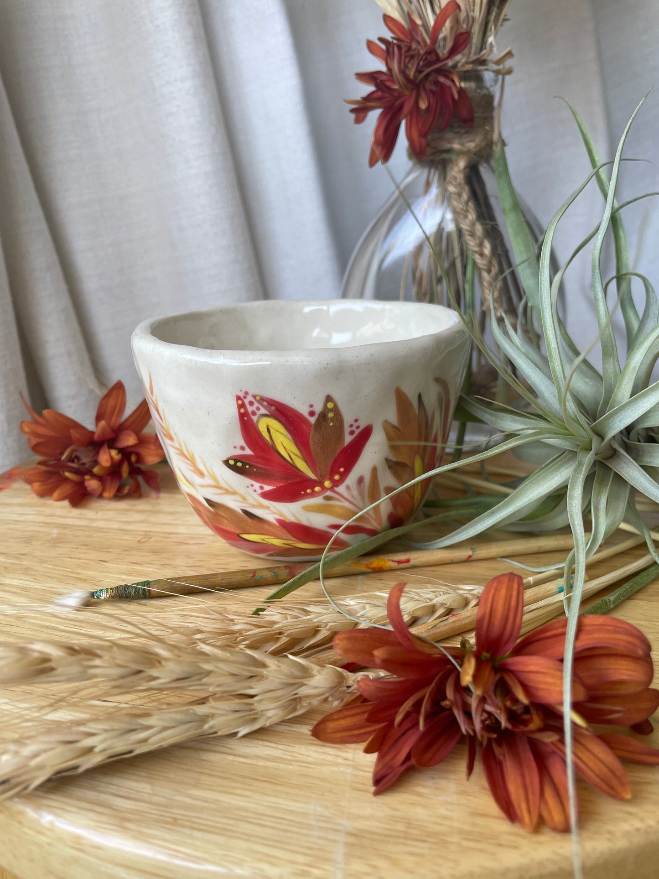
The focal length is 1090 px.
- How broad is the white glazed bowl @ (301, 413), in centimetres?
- approximately 9.2 centimetres
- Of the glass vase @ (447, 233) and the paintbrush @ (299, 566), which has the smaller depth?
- the paintbrush
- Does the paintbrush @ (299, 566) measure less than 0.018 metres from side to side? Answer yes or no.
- yes
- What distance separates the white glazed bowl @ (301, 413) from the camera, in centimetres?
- approximately 32.1 centimetres
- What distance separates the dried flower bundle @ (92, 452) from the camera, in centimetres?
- approximately 42.6 centimetres
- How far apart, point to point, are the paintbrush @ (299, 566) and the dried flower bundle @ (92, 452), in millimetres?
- approximately 120 millimetres
